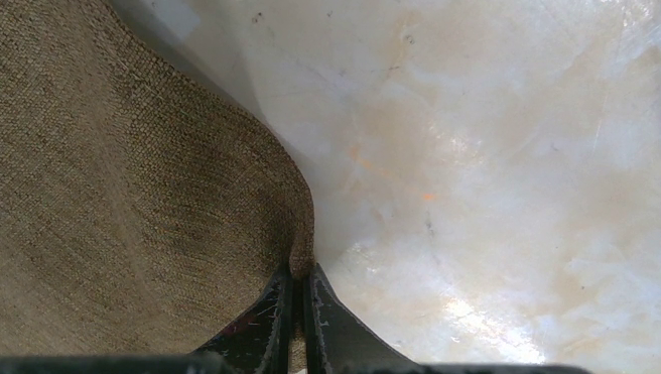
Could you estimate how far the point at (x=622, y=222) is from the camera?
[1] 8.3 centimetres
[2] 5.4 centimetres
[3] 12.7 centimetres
3
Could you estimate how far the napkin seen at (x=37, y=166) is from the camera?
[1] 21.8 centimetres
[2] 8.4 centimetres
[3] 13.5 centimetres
3
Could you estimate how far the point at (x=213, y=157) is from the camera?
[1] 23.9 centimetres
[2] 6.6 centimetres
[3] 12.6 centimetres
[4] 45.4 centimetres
3
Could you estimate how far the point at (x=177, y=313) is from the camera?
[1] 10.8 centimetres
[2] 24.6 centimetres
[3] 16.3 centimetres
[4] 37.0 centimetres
3
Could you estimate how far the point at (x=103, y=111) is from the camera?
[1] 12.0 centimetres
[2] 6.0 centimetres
1
